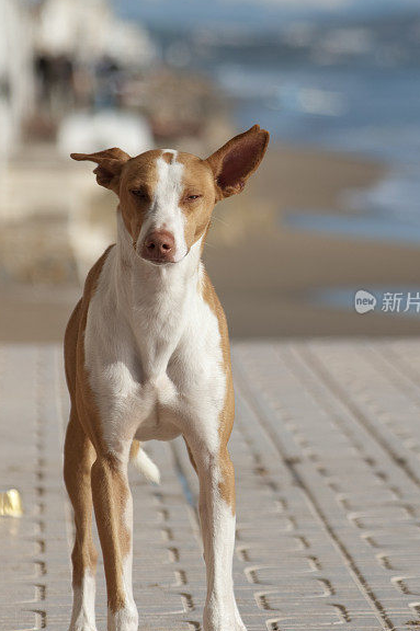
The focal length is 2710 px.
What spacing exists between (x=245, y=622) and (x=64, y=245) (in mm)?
17262

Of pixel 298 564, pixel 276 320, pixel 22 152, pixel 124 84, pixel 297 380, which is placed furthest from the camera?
pixel 124 84

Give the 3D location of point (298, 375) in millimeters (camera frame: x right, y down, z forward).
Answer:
(575, 387, 17544)

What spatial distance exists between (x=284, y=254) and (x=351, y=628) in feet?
76.3

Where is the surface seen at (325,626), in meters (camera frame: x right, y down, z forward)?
(0.39, 1.04, 9.10)

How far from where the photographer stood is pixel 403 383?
1707 centimetres

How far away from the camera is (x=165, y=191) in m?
7.11

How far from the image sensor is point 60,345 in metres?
20.3

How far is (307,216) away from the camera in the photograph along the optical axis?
40.4 metres

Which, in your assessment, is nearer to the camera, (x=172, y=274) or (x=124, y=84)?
(x=172, y=274)

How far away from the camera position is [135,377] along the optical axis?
24.9ft

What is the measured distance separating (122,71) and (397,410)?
29469mm

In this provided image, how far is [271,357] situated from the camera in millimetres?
18561

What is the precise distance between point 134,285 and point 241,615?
212cm

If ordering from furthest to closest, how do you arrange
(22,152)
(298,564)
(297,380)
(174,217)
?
(22,152), (297,380), (298,564), (174,217)

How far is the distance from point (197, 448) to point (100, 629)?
1.48m

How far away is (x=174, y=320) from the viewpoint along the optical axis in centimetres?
754

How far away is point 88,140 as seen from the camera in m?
29.8

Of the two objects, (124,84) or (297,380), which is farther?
(124,84)

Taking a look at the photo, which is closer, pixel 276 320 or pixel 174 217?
pixel 174 217

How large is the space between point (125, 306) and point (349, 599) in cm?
237

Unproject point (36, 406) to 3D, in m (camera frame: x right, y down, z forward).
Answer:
(-1.01, 0.53, 15.73)

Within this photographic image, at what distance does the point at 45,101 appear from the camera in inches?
1830
